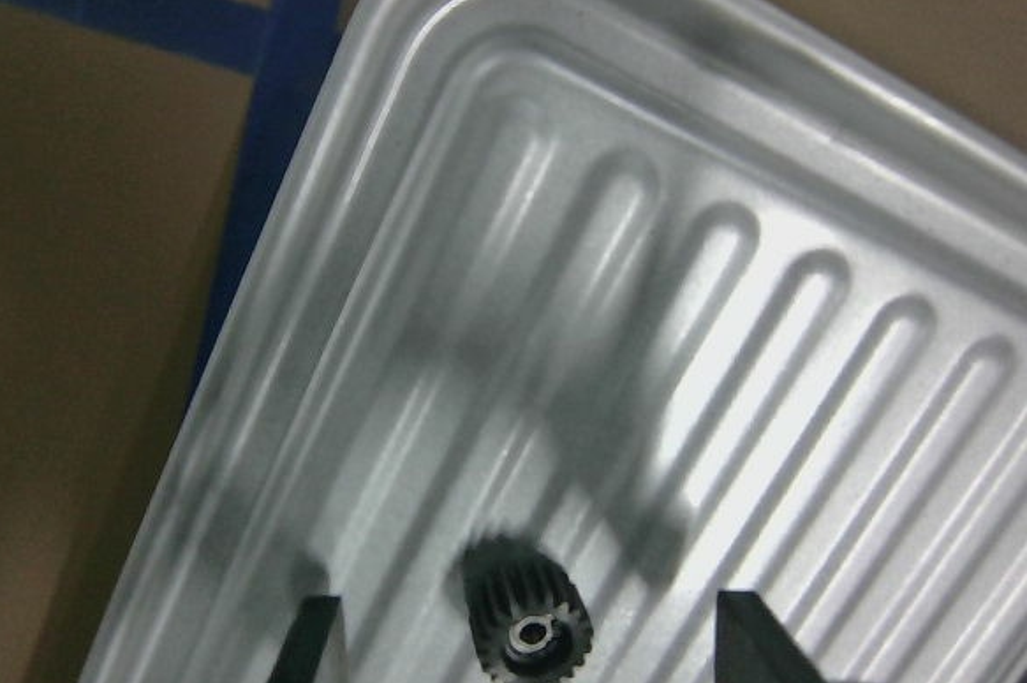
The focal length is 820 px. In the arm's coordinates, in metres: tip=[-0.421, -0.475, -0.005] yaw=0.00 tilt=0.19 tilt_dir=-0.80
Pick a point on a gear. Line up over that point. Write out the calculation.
Gear: pixel (531, 629)
Going straight down, the gripper lands at: (527, 629)
Error right in the picture ≈ -0.001 m
Error up in the picture ≈ 0.004 m
Picture right, in the arm's axes = (cos(yaw), sin(yaw)) = (cos(0.00), sin(0.00)) = (1.000, 0.000)
Picture up, in the arm's axes = (-sin(yaw), cos(yaw)) = (0.000, 1.000)
Move = error right × picture right + error up × picture up = -0.001 × (1.000, 0.000) + 0.004 × (0.000, 1.000) = (-0.001, 0.004) m
Target = tip + move = (-0.421, -0.475) + (-0.001, 0.004) = (-0.422, -0.471) m
Distance to move = √((-0.001)² + 0.004²) = 0.004 m
Lined up already (within 0.02 m)? 0.004 < 0.02, so yes
